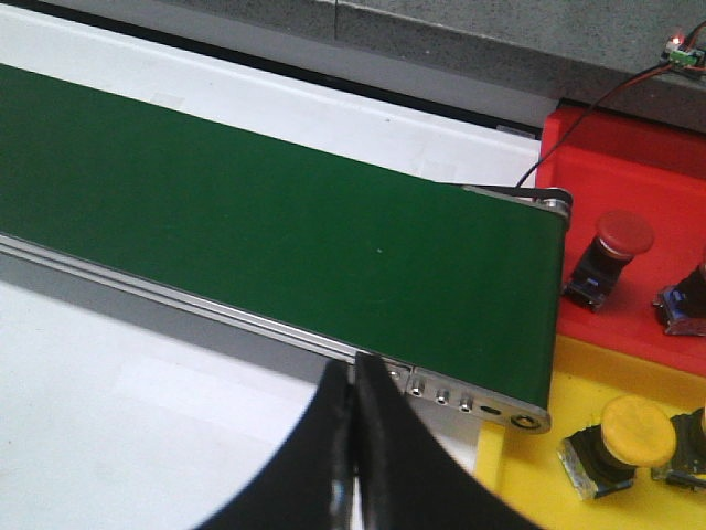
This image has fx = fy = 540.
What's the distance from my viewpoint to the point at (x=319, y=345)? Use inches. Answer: 12.6 inches
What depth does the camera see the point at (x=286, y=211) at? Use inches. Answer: 14.7 inches
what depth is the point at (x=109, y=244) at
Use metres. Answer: 0.348 metres
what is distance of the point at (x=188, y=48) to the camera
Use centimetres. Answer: 59.7 centimetres
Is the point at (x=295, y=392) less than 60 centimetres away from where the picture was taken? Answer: yep
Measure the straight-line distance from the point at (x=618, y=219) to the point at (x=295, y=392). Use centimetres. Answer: 25.1 centimetres
